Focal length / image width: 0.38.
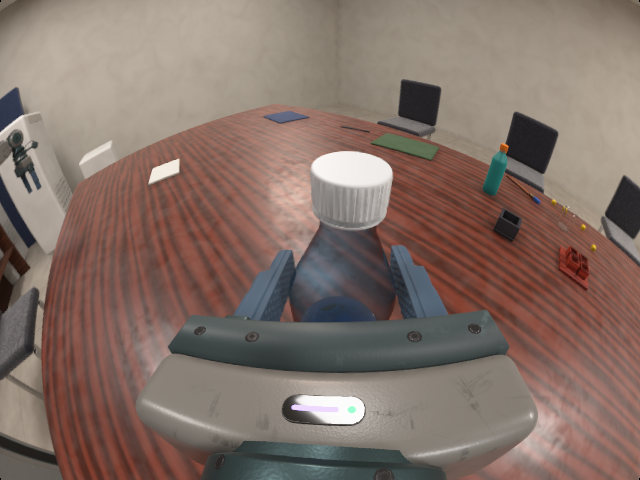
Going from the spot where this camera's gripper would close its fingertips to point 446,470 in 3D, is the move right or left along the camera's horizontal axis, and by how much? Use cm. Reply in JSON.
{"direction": "right", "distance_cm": 1.6}

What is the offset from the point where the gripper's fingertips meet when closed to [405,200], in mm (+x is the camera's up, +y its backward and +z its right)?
(123, -468, 222)

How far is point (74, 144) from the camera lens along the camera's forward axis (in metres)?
1.933

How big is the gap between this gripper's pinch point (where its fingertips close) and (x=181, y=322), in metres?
0.359

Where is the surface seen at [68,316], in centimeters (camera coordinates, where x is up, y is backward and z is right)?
(-18.8, -33.4, -61.8)

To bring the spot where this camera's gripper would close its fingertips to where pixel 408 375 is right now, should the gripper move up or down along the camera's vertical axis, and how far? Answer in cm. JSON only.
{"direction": "down", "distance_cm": 2.0}

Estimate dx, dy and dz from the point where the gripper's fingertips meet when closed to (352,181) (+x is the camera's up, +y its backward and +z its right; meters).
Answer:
(0.034, 0.083, -0.004)

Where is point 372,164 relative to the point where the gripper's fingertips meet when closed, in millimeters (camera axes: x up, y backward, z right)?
(44, 73, 6)

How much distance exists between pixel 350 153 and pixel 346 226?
33 millimetres

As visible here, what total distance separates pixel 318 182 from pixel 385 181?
0.024m

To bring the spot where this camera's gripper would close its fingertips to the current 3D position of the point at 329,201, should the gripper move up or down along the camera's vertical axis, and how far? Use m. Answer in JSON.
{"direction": "up", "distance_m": 0.028}

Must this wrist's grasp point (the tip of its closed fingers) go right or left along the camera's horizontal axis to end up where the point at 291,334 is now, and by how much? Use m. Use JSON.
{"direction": "left", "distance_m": 0.024}

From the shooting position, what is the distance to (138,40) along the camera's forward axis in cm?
183.2

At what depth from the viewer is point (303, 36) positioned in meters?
3.554

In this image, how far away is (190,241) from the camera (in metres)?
0.525

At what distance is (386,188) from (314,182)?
26 mm

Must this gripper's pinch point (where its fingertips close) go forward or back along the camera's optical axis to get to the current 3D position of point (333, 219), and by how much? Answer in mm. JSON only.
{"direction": "back", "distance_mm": 73}

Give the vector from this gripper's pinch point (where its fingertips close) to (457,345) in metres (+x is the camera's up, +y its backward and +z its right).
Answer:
(-0.017, 0.105, 0.025)

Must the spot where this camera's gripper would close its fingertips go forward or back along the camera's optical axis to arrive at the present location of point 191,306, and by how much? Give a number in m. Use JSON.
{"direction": "forward", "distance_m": 0.229}

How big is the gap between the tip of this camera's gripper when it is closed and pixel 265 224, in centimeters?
42.9
